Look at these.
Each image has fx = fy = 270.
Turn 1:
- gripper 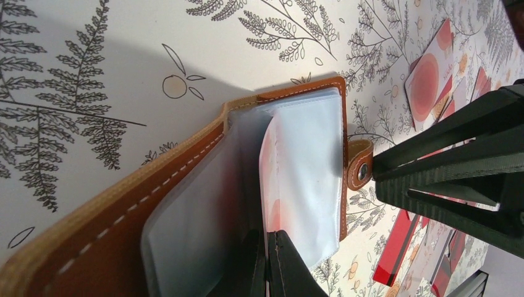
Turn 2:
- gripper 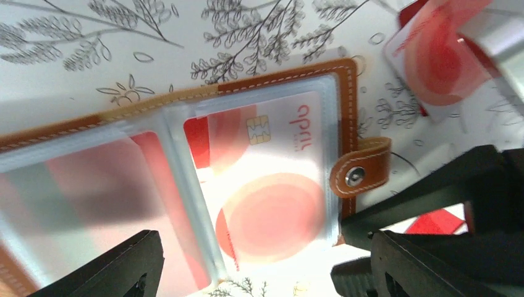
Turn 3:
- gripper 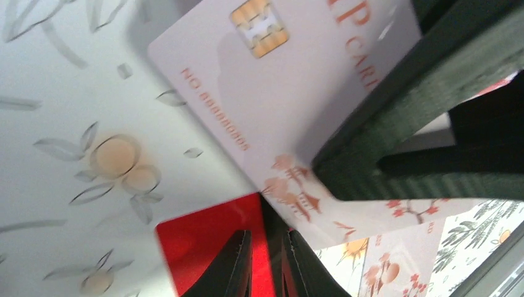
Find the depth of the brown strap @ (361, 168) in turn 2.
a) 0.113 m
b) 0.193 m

a) 0.113 m

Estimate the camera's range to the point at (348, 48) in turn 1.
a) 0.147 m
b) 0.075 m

a) 0.147 m

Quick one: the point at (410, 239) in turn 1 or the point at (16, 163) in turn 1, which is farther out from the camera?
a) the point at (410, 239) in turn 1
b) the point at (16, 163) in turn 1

a) the point at (410, 239) in turn 1

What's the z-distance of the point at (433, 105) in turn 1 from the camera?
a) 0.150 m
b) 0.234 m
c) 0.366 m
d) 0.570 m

b) 0.234 m

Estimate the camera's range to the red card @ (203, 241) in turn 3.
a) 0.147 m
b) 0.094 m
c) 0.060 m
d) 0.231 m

b) 0.094 m

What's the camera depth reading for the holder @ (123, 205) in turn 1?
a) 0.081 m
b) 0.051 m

a) 0.081 m

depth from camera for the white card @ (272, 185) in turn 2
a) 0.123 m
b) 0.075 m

a) 0.123 m

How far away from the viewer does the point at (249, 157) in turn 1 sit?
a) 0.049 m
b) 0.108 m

b) 0.108 m

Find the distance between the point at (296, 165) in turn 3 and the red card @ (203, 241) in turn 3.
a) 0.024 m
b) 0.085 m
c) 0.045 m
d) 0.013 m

c) 0.045 m

